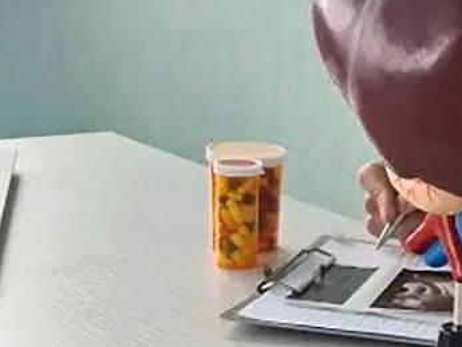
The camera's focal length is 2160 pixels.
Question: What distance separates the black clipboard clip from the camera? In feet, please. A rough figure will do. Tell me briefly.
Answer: Looks like 5 ft.

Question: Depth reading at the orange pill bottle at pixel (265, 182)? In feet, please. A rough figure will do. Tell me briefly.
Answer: I'd say 5 ft.

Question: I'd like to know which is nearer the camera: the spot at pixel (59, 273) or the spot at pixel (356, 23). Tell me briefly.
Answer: The spot at pixel (356, 23) is in front.

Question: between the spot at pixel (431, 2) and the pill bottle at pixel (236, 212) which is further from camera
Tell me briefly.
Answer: Looks like the pill bottle at pixel (236, 212).

